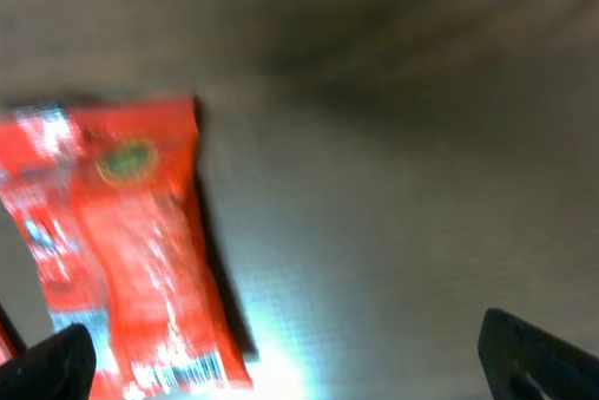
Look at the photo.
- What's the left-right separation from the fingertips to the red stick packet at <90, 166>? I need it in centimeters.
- Looks like 9.3 centimeters left.
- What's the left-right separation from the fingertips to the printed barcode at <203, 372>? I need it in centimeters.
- Looks like 3.8 centimeters left.
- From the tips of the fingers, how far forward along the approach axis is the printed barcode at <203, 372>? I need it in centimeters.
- The printed barcode at <203, 372>: 7.1 centimeters.
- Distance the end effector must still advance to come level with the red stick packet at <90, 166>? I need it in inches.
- 4.2 inches forward.
